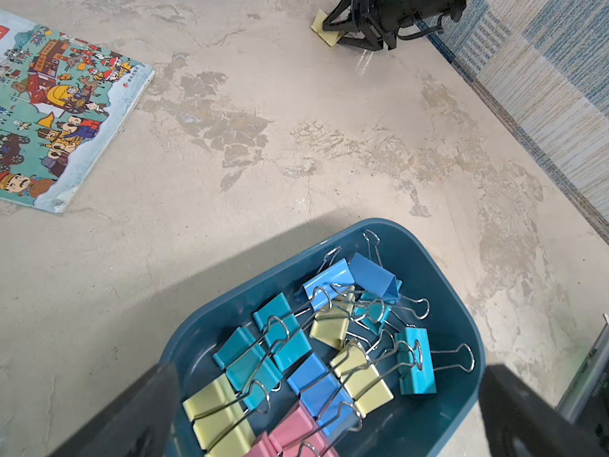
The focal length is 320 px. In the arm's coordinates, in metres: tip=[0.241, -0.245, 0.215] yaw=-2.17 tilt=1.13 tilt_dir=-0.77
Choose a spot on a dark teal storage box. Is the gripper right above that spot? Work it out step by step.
Dark teal storage box: pixel (387, 454)
Going straight down, the gripper lands at: (254, 417)
Gap right in the picture ~ 0.107 m
Gap up in the picture ~ -0.020 m
Picture right, in the arm's axes = (cos(yaw), sin(yaw)) = (cos(-2.17), sin(-2.17)) = (-0.564, -0.826)
Picture up, in the arm's axes = (-sin(yaw), cos(yaw)) = (0.826, -0.564)
Move = gap right * picture right + gap up * picture up = 0.107 * (-0.564, -0.826) + (-0.020) * (0.826, -0.564) = (-0.077, -0.077) m
Target = tip + move = (0.241, -0.245) + (-0.077, -0.077) = (0.164, -0.322) m
Distance to move = sqrt((-0.077)**2 + (-0.077)**2) = 0.109 m
Lined up (within 0.02 m)? 0.109 >= 0.02, so no
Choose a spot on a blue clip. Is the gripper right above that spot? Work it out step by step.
Blue clip: pixel (288, 354)
Going straight down, the gripper lands at: (254, 417)
Gap right in the picture ~ 0.026 m
Gap up in the picture ~ 0.043 m
Picture right, in the arm's axes = (cos(yaw), sin(yaw)) = (cos(-2.17), sin(-2.17)) = (-0.564, -0.826)
Picture up, in the arm's axes = (-sin(yaw), cos(yaw)) = (0.826, -0.564)
Move = gap right * picture right + gap up * picture up = 0.026 * (-0.564, -0.826) + 0.043 * (0.826, -0.564) = (0.021, -0.046) m
Target = tip + move = (0.241, -0.245) + (0.021, -0.046) = (0.262, -0.291) m
Distance to move = sqrt(0.021**2 + (-0.046)**2) = 0.051 m
Lined up (within 0.02 m)? 0.051 >= 0.02, so no
